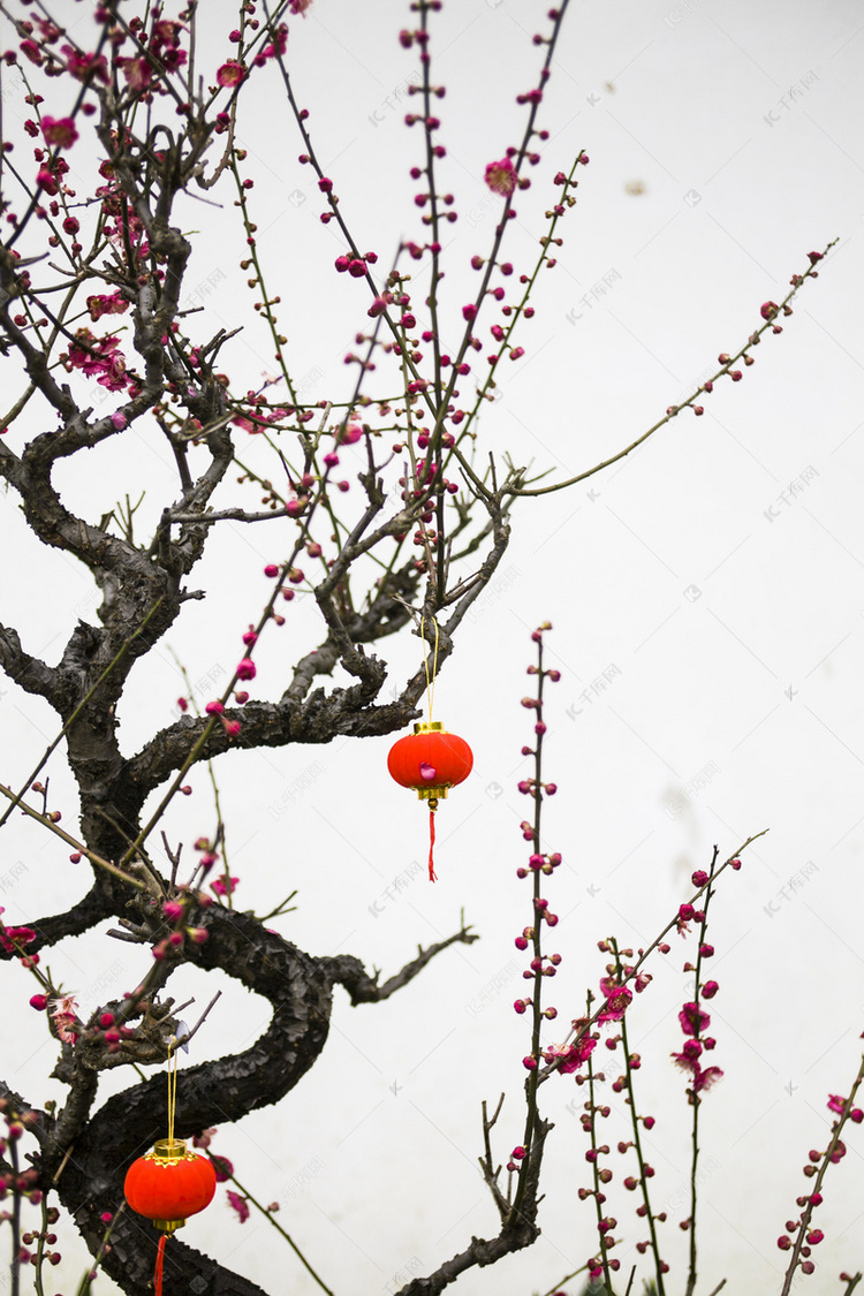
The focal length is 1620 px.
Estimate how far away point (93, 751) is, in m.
0.986
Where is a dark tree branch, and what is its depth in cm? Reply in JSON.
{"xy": [370, 984], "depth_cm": 101.0}
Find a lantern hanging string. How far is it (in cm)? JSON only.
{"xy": [173, 1085], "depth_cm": 92.8}
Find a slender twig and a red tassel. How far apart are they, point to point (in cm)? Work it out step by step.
Slender twig: at (683, 404), depth ≈ 97.1 cm
Red tassel: at (431, 847), depth ≈ 94.8 cm
Offset across the image ≈ 30.2 cm
Depth offset = 97.1 - 94.8 = 2.3 cm
Total distance = sqrt(offset across the image^2 + depth offset^2) = sqrt(30.2^2 + 2.3^2) = 30.3 cm
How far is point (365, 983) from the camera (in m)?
1.009
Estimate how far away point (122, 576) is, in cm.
98.9
